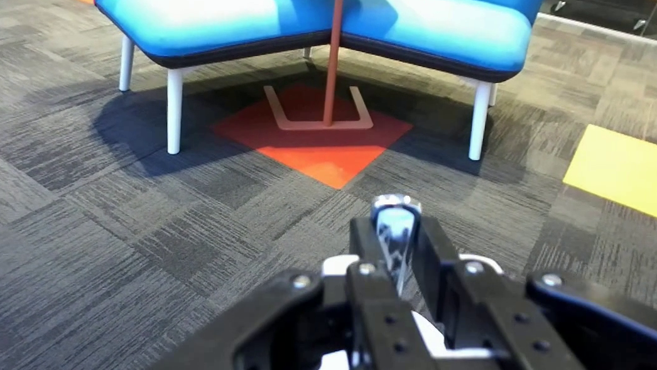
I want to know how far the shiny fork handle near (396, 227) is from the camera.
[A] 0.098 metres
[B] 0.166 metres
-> B
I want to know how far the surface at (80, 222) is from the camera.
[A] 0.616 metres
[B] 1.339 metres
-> B
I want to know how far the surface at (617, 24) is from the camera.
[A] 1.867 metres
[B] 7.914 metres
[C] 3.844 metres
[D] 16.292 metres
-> C
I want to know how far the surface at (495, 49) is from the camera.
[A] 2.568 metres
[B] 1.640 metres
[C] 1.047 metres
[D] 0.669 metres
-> B
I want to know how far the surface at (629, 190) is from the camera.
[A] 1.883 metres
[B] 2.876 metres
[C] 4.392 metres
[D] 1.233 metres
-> A
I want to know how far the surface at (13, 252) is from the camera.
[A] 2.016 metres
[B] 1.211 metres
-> B
